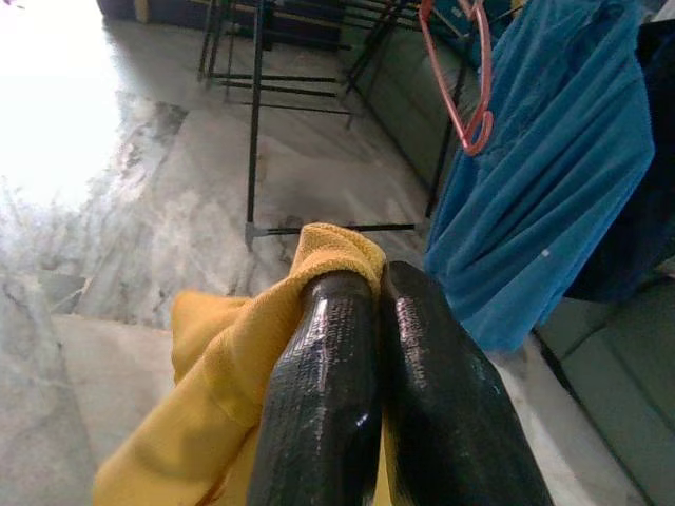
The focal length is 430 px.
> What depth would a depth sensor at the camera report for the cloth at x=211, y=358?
10.7 centimeters
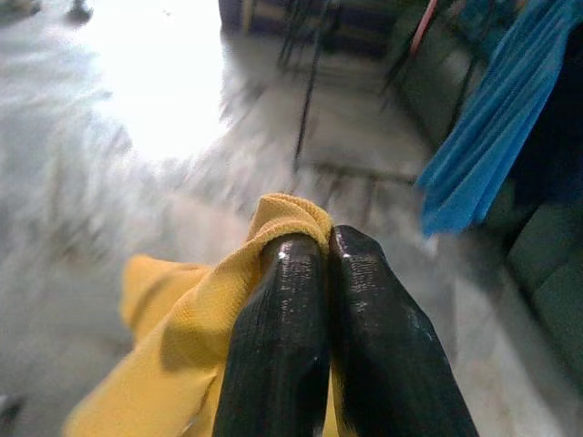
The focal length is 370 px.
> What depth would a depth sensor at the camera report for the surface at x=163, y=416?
11.0 centimeters
